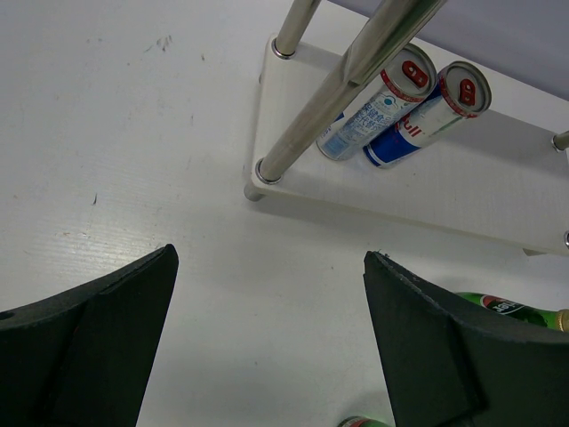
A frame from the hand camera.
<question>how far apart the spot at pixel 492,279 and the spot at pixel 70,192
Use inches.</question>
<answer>~22.2in</answer>
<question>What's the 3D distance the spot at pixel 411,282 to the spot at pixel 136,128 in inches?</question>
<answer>~14.6in</answer>
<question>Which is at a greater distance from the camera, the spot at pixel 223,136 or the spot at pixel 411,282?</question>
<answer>the spot at pixel 223,136</answer>
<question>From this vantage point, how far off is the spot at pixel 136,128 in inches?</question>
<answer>~15.4in</answer>
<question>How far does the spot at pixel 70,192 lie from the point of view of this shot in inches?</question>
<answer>~13.9in</answer>
